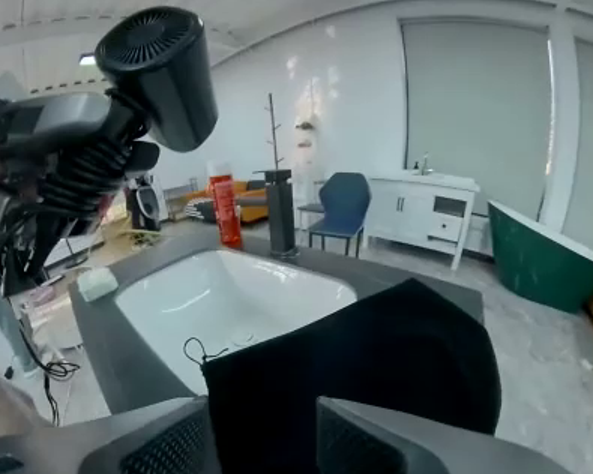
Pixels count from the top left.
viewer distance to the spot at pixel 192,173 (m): 4.7
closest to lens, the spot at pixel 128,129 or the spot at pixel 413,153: spot at pixel 128,129
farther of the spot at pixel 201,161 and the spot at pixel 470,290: spot at pixel 201,161
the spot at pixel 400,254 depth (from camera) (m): 2.4
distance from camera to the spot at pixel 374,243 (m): 2.7
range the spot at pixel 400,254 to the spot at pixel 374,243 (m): 0.4
